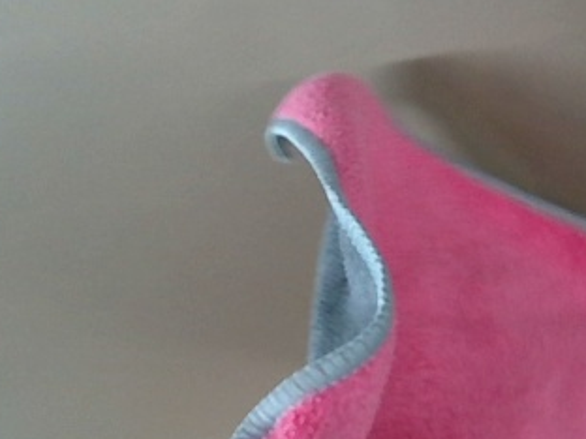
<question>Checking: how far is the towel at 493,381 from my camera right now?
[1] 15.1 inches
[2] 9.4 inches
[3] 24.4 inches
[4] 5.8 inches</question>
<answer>2</answer>
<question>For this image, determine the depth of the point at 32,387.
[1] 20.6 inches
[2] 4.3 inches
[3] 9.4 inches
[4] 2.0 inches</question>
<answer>1</answer>
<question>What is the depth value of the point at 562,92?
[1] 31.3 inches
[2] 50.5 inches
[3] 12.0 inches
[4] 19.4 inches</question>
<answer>3</answer>
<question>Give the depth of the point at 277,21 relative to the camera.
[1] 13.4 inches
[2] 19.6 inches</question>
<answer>1</answer>
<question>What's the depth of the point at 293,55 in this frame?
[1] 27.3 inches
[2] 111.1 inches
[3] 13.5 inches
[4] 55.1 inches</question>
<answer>3</answer>
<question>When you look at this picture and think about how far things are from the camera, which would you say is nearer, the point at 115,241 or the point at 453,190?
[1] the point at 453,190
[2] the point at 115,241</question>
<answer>1</answer>
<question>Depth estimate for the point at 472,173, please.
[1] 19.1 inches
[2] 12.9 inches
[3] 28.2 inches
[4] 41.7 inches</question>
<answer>2</answer>
